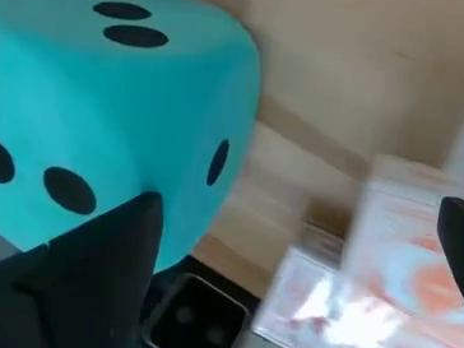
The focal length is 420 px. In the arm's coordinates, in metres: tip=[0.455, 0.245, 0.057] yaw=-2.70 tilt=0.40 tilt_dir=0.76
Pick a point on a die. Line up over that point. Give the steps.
Die: pixel (93, 92)
Spot straight below the gripper: (352, 120)
Gap right in the picture ≈ -0.045 m
Gap up in the picture ≈ 0.033 m
Picture right, in the arm's axes = (cos(yaw), sin(yaw)) = (cos(-2.70), sin(-2.70)) = (-0.904, -0.427)
Picture up, in the arm's axes = (-sin(yaw), cos(yaw)) = (0.427, -0.904)
Move = gap right × picture right + gap up × picture up = -0.045 × (-0.904, -0.427) + 0.033 × (0.427, -0.904) = (0.055, -0.011) m
Target = tip + move = (0.455, 0.245) + (0.055, -0.011) = (0.510, 0.234) m
Distance to move = √(0.055² + (-0.011)²) = 0.056 m
Lined up to begin with (within 0.02 m)? 0.056 ≥ 0.02, so no
